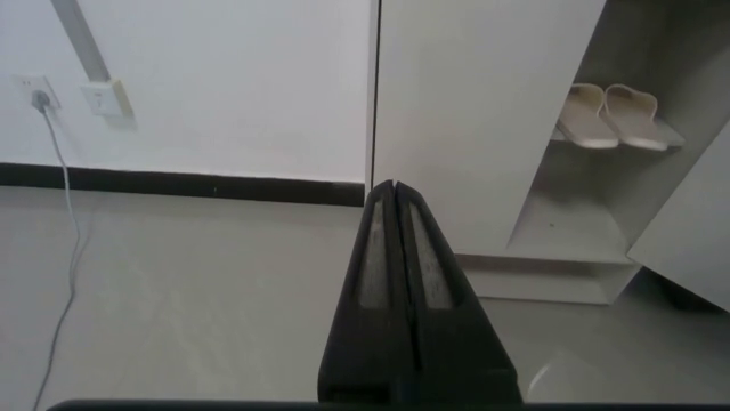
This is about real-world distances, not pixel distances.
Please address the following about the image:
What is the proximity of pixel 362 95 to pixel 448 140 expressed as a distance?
0.275m

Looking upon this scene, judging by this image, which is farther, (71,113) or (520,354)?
(71,113)

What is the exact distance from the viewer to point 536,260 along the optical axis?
0.723 meters

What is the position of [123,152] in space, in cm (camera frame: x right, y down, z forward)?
(-51.6, -12.7, 79.4)

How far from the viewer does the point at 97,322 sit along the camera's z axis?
2.131 feet

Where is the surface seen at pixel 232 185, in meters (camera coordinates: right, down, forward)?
(-0.292, -0.057, 0.823)

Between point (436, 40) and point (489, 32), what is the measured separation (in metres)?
0.055

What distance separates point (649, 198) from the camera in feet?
1.884

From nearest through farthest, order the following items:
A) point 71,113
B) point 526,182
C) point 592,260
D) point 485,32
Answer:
point 485,32
point 526,182
point 592,260
point 71,113

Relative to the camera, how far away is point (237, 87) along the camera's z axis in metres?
0.690

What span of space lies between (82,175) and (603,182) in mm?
1098

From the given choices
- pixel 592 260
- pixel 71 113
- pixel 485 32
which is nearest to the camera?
pixel 485 32

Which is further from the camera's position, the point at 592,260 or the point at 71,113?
the point at 71,113

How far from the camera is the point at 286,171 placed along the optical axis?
802 mm

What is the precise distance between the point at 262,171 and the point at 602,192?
2.237ft

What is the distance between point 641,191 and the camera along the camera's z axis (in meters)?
0.596

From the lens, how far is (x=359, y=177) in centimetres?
79.7

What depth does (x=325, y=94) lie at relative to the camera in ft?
2.267

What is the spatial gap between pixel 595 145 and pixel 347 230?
18.54 inches

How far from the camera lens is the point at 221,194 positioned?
0.841m

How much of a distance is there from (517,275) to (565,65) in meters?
0.418

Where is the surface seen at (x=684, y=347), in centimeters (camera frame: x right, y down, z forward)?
(55.6, 23.6, 64.2)

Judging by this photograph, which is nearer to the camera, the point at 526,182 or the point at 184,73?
the point at 526,182
